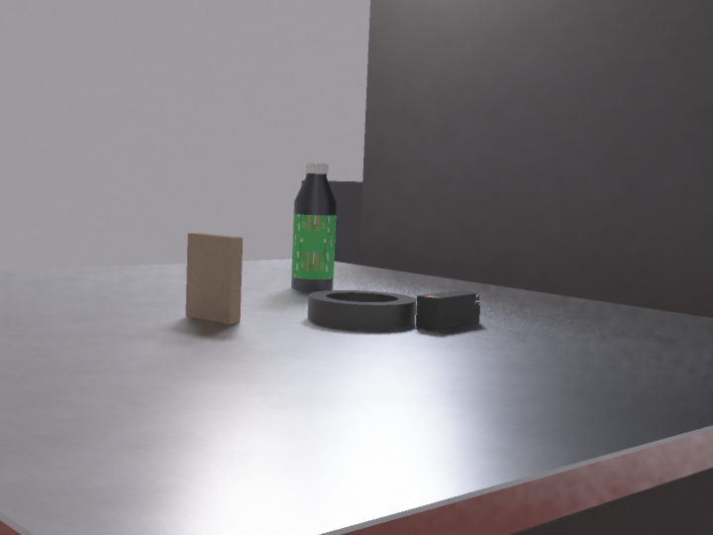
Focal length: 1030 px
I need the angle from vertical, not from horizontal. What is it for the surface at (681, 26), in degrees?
0

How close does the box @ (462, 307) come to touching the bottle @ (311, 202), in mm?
250

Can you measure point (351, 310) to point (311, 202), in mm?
300

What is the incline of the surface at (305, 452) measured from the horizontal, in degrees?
0

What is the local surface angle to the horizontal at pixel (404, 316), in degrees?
90

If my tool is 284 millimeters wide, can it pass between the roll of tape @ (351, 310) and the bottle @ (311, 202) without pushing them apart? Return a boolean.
false

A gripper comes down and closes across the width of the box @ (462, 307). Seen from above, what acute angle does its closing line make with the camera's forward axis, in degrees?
50

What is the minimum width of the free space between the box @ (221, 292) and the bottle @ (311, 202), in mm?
261

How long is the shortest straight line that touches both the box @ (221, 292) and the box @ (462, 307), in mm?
177

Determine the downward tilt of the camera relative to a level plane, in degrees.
6

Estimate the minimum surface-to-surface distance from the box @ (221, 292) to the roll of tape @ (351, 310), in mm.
76

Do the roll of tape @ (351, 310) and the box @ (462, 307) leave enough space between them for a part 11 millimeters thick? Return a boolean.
false

